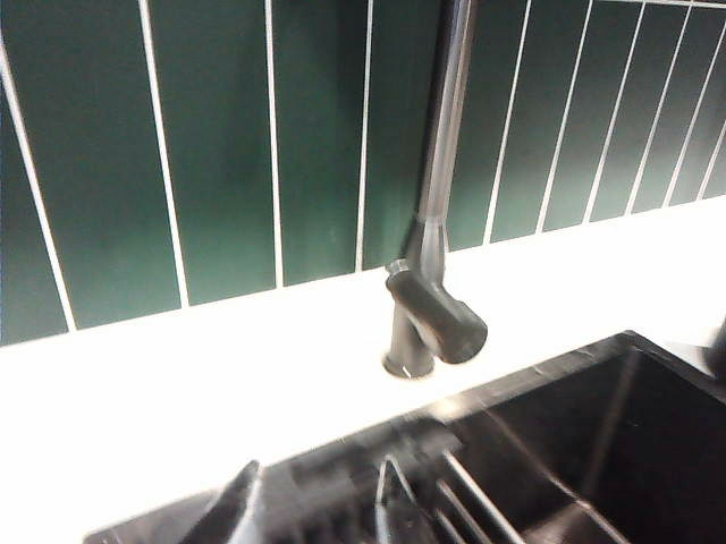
### left shift needed to align gripper with the faucet?
No

